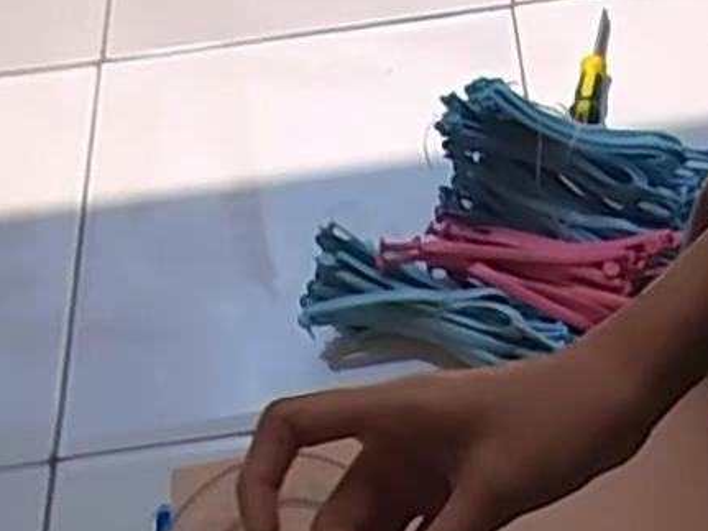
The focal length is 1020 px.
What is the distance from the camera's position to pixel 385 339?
792mm

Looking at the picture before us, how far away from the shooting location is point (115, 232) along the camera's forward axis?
2.993 feet

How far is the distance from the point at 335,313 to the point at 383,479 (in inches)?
17.82

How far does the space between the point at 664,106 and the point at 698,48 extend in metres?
0.062

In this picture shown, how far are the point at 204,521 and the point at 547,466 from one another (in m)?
0.255

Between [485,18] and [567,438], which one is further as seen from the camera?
[485,18]

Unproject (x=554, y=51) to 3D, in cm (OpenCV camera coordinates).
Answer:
(19.0, -20.4, 95.9)

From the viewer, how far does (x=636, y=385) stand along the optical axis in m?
0.309

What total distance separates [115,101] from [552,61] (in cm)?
40.5

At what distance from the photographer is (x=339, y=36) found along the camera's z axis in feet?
3.187

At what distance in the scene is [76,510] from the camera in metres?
0.801

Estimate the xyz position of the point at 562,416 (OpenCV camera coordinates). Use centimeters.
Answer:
(6.3, 4.6, 30.4)

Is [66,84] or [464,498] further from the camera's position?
[66,84]

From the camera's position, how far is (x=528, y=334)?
2.436 feet

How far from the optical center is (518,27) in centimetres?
93.3

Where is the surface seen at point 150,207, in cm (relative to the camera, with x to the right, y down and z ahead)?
(-16.5, -4.8, 90.7)

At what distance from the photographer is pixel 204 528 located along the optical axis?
0.513 m

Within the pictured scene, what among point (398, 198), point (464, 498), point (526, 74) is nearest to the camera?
point (464, 498)

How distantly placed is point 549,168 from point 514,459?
19.39 inches

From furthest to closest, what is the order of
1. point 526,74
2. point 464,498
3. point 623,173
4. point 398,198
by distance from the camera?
point 526,74 > point 398,198 > point 623,173 > point 464,498

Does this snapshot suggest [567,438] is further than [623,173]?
No

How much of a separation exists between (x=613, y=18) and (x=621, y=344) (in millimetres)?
652

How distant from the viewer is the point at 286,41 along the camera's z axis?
0.967 m
